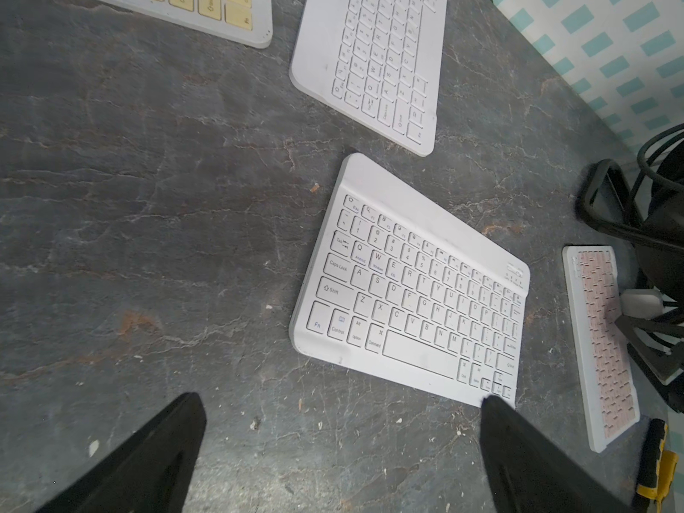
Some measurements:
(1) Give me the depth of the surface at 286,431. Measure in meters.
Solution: About 0.19 m.
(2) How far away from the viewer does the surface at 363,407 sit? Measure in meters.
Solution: Close to 0.22 m.
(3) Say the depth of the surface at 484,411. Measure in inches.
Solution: I'd estimate 4 in.
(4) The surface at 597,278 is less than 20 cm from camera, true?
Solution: no
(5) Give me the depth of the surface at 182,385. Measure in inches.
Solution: About 6 in from the camera.
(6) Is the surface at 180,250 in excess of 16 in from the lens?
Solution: no
